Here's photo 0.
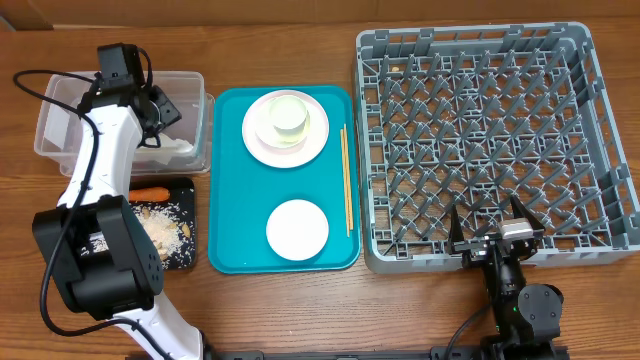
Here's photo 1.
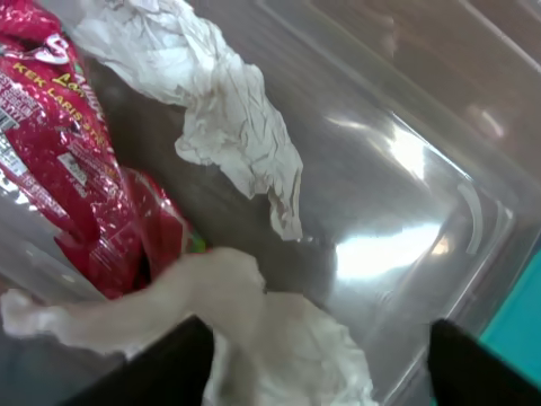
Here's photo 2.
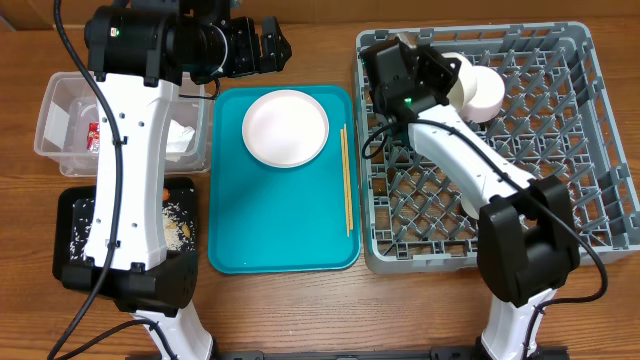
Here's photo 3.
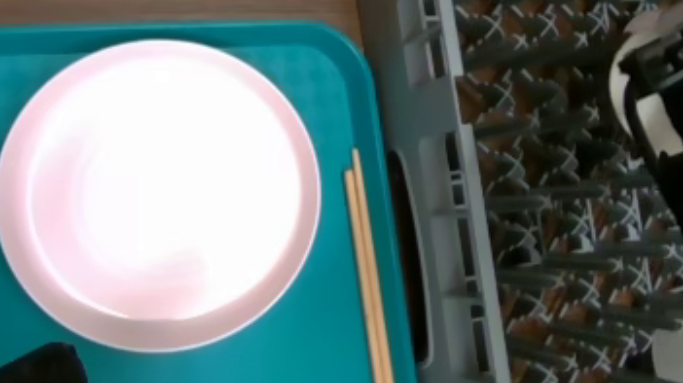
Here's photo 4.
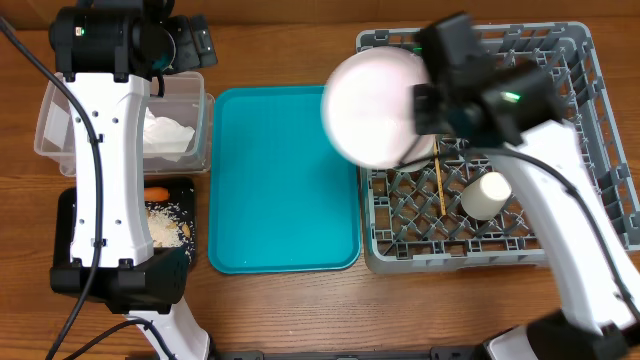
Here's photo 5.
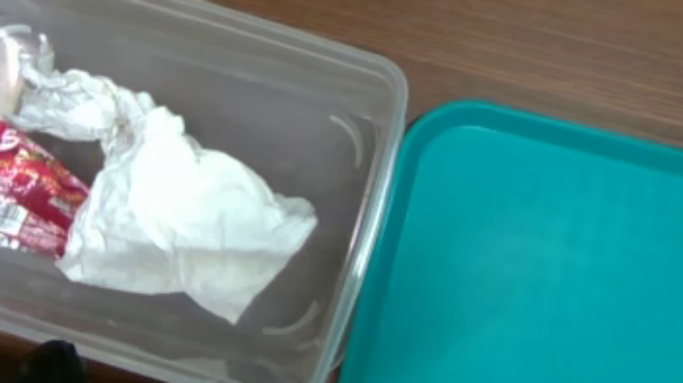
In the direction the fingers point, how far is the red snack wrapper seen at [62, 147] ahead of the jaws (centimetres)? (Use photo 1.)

about 7cm

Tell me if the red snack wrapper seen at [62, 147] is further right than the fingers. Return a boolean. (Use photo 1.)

false

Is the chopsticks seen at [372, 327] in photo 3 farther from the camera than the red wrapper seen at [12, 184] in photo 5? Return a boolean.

true

